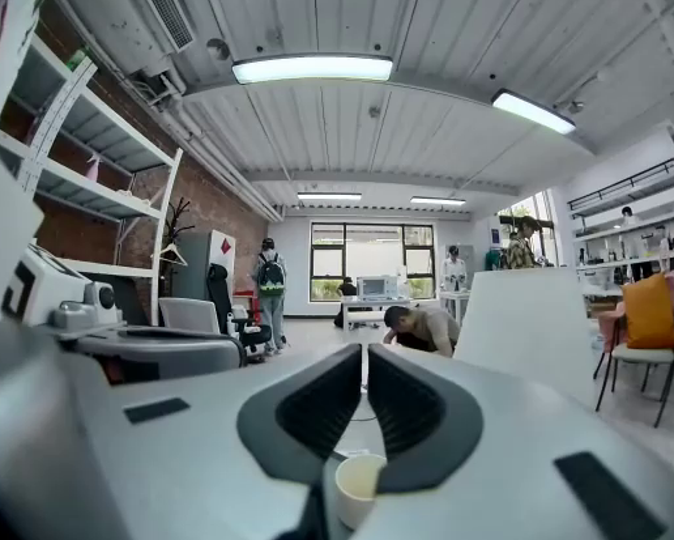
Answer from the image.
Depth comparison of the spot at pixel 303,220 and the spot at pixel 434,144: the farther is the spot at pixel 303,220.
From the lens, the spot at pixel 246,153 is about 2.75 metres away.
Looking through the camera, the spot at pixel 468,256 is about 4.56 metres away.
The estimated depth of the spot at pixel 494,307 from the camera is 0.20 metres.
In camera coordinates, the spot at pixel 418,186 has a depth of 3.19 metres.
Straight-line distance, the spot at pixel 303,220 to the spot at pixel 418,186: 2.94 metres.
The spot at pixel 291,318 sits 5.05 metres from the camera.
